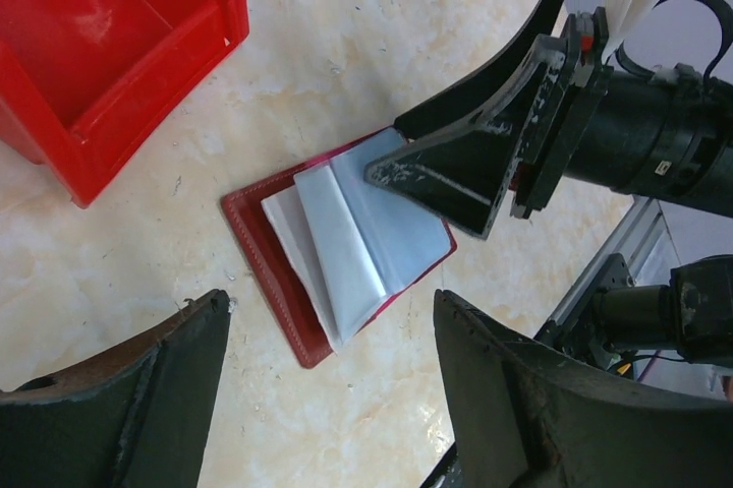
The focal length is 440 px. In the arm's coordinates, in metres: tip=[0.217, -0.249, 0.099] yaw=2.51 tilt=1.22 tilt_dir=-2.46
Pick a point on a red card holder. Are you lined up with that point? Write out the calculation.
Red card holder: pixel (279, 282)
Where the gripper would land if it went straight down: (228, 321)
Error right in the image: about 0.026 m
Error up in the image: about 0.022 m
Image right, in the arm's axes = (cos(yaw), sin(yaw)) = (cos(2.51), sin(2.51)) = (-0.807, 0.590)
Image up, in the arm's axes = (-sin(yaw), cos(yaw)) = (-0.590, -0.807)
Move = error right * image right + error up * image up = 0.026 * (-0.807, 0.590) + 0.022 * (-0.590, -0.807) = (-0.034, -0.002) m
New position = tip + move = (0.217, -0.249) + (-0.034, -0.002) = (0.183, -0.251) m
Length of the move = sqrt((-0.034)^2 + (-0.002)^2) = 0.034 m
Lined up (within 0.02 m)? 0.034 >= 0.02, so no
